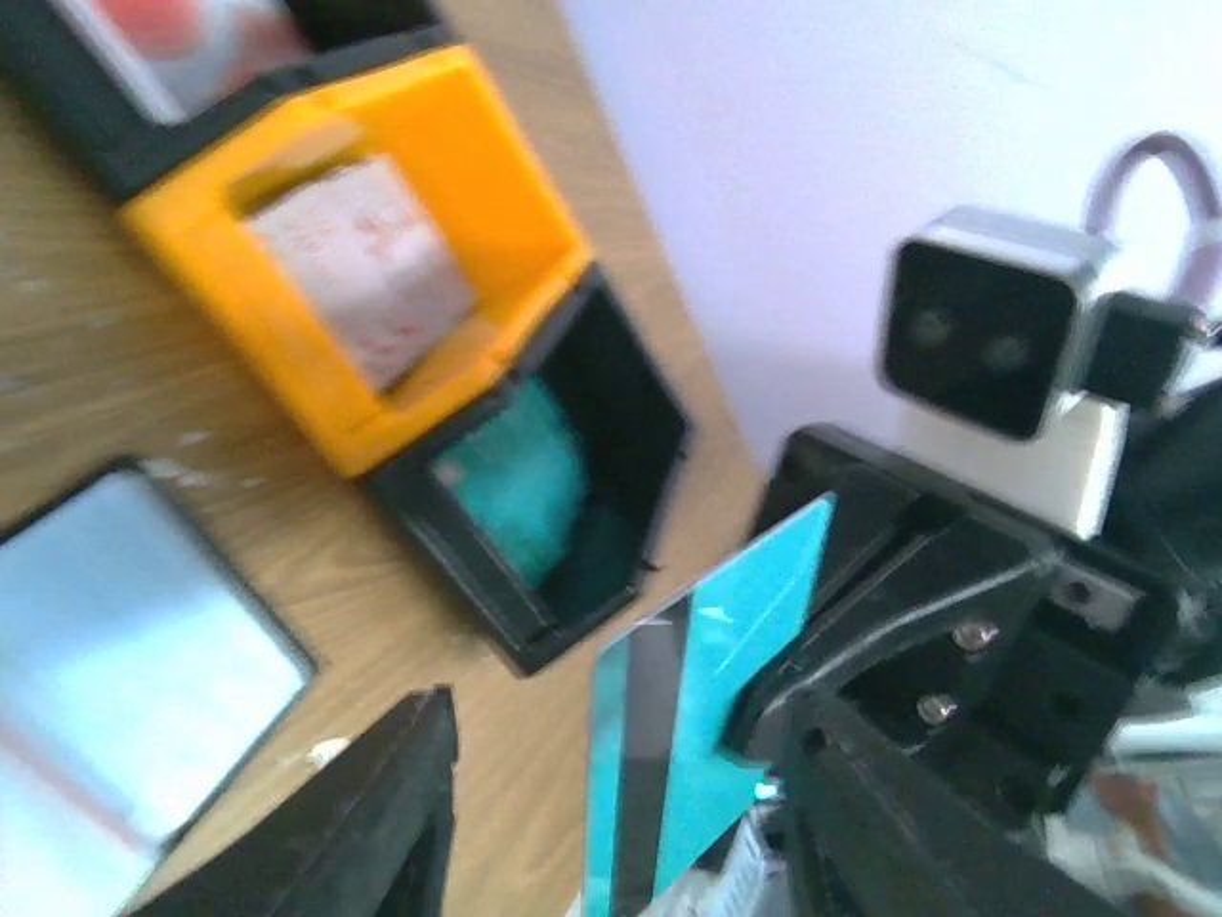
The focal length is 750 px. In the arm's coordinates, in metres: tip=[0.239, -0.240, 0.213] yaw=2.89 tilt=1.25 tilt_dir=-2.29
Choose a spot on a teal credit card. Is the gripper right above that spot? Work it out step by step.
Teal credit card: pixel (663, 793)
Where the gripper would land: (17, 839)
Offset right in the picture ~ 0.038 m
Offset up in the picture ~ 0.000 m
Picture right, in the arm's axes = (cos(yaw), sin(yaw)) = (cos(2.89), sin(2.89)) = (-0.969, 0.249)
Picture up, in the arm's axes = (-sin(yaw), cos(yaw)) = (-0.249, -0.969)
Move = offset right * picture right + offset up * picture up = 0.038 * (-0.969, 0.249) + 0.000 * (-0.249, -0.969) = (-0.037, 0.009) m
Goal = tip + move = (0.239, -0.240) + (-0.037, 0.009) = (0.202, -0.231) m
Length of the move = sqrt((-0.037)**2 + 0.009**2) = 0.038 m
Lined up (within 0.02 m)? 0.038 >= 0.02, so no
